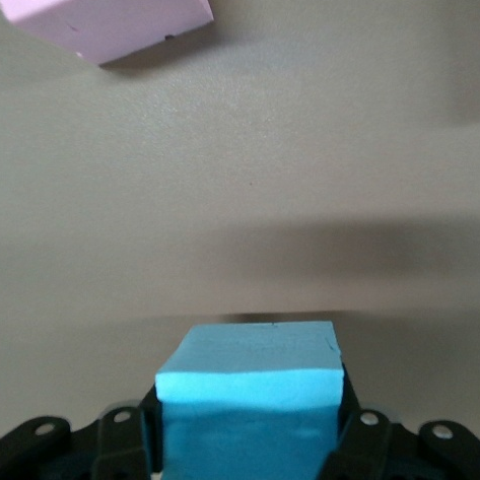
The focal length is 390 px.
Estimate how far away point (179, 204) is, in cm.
21.7
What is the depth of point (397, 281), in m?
0.216
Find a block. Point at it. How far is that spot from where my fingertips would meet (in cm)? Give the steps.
Where the fingertips would meet: pixel (259, 381), depth ≈ 16.4 cm
Block: pixel (250, 393), depth ≈ 12.6 cm
Forward = object depth − fingertip depth = 12.6 − 16.4 = -3.8 cm
Right of the fingertips ≈ -0.1 cm
Down from the fingertips ≈ -1.0 cm
Straight-line distance = √(forward² + right² + down²) = √((-3.8)² + (-0.1)² + (-1.0)²) = 3.9 cm
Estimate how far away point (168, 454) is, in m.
0.124
